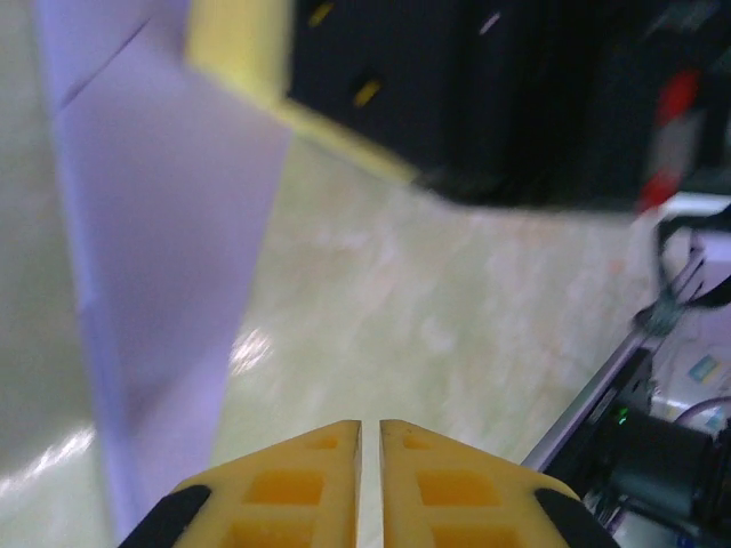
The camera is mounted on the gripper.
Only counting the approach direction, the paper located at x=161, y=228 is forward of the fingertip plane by 0.03 metres.
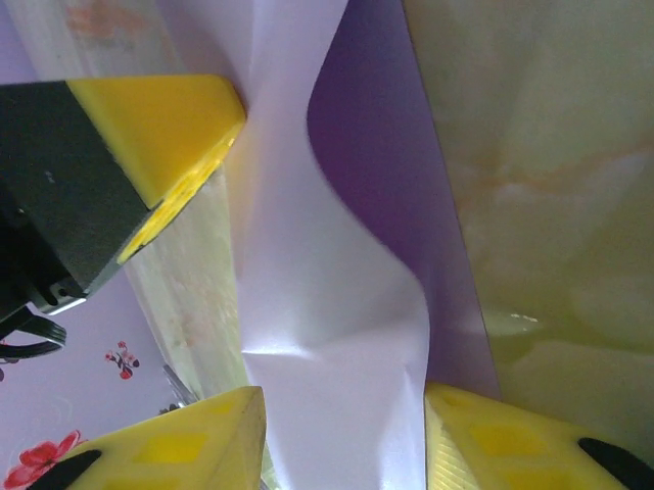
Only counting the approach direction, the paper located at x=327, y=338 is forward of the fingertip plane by 0.03 metres.
